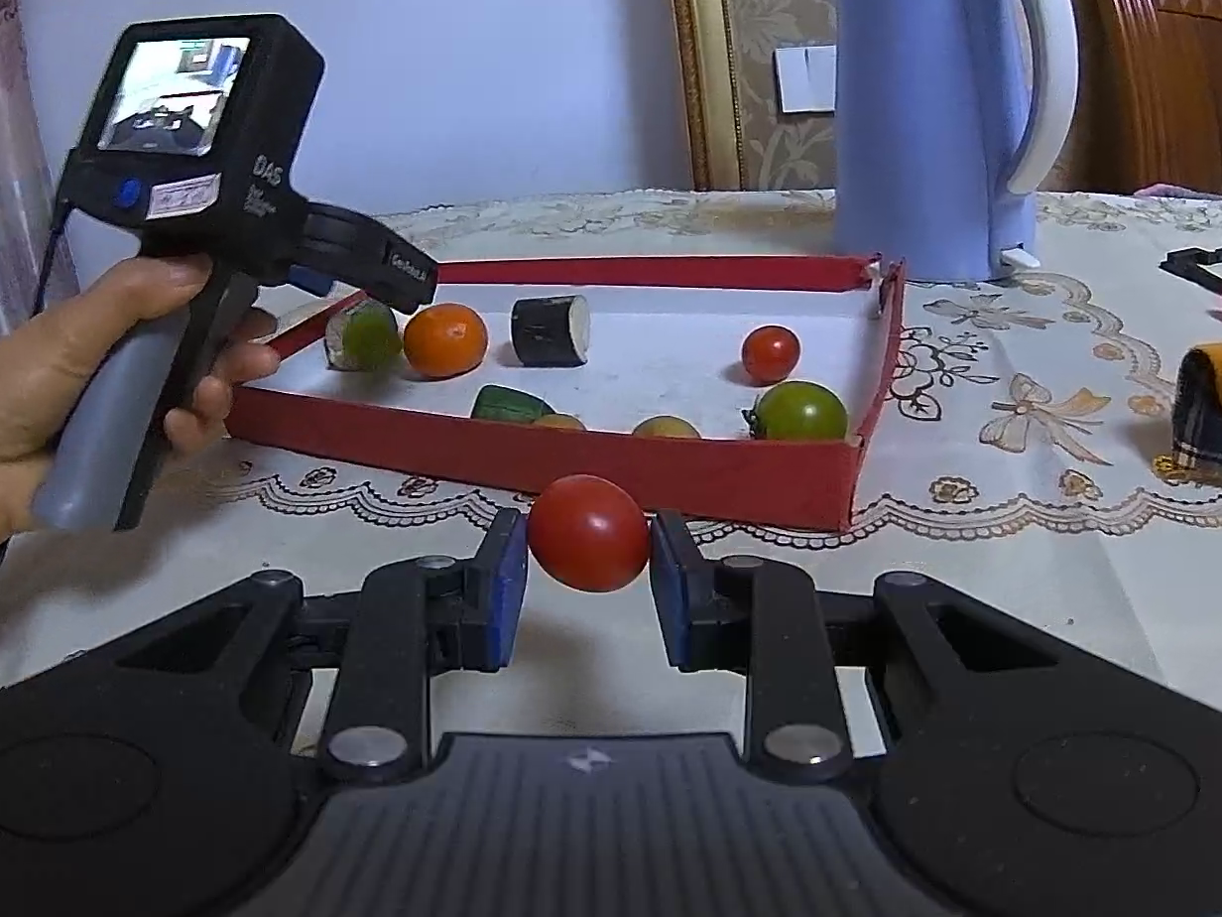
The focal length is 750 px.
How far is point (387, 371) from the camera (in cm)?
41.8
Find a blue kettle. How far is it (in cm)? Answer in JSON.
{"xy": [933, 106], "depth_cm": 40.3}
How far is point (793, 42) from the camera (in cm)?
91.4
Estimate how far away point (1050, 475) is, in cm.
23.8
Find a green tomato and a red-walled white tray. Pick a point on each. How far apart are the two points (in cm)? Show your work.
Green tomato: at (801, 412), depth ≈ 25.7 cm
Red-walled white tray: at (695, 473), depth ≈ 24.4 cm
Offset across the image ≈ 4.5 cm
Depth offset = 25.7 - 24.4 = 1.3 cm
Total distance = sqrt(offset across the image^2 + depth offset^2) = sqrt(4.5^2 + 1.3^2) = 4.7 cm
